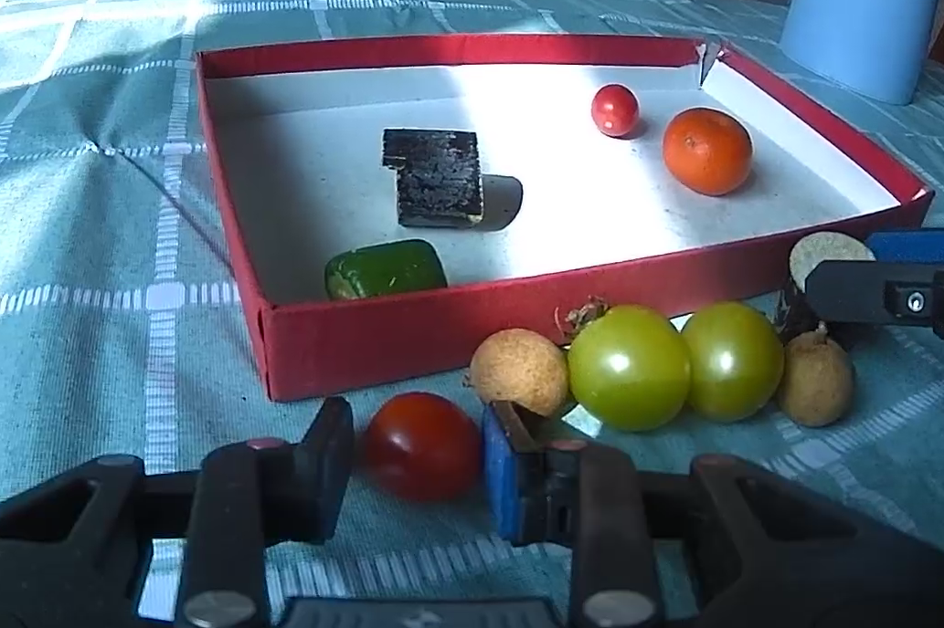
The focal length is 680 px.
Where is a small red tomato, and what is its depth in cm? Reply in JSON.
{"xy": [421, 446], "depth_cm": 14.5}
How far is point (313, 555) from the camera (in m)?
0.137
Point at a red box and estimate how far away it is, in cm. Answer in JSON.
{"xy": [290, 117], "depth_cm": 31.5}
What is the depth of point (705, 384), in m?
0.174
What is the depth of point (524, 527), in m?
0.102
